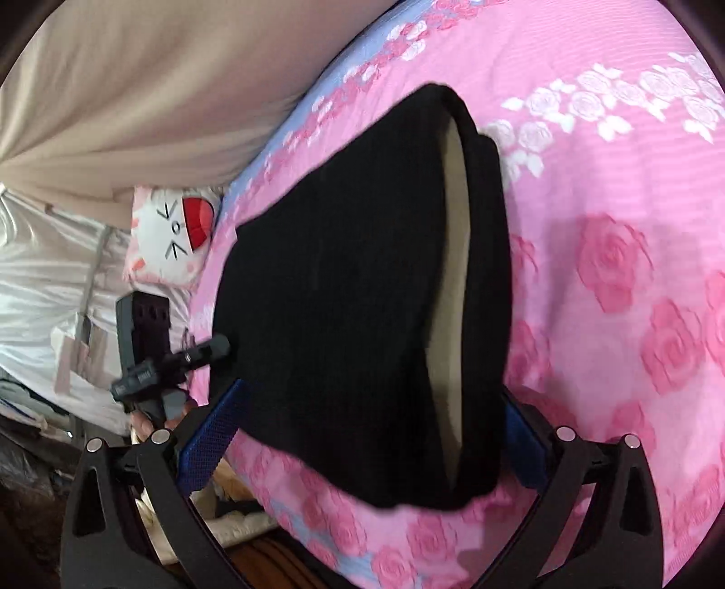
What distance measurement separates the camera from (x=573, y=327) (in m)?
0.10

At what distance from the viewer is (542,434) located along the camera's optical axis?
2.59 inches

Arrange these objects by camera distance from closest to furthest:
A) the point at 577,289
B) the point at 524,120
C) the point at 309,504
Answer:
1. the point at 577,289
2. the point at 524,120
3. the point at 309,504

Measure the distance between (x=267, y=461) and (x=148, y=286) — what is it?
0.89 m

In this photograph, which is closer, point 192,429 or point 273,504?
point 192,429

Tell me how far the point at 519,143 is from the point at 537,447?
0.17 meters

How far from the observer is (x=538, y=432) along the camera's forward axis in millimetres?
67

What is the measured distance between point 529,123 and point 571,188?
0.203 ft

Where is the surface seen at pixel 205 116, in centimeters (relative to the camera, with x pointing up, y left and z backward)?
(35.1, 30.4, -39.5)

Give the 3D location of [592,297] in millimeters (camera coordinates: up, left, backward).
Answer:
(0, -101, -93)

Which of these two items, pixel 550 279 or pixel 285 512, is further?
pixel 285 512

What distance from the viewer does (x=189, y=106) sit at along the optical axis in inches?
14.27

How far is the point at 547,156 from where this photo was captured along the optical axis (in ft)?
0.39

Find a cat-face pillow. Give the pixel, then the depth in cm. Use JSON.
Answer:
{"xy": [172, 227], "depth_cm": 69.4}

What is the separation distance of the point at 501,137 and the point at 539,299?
113 millimetres

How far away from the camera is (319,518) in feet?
0.60

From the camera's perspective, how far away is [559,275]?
0.11 meters

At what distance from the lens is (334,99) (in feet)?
1.18
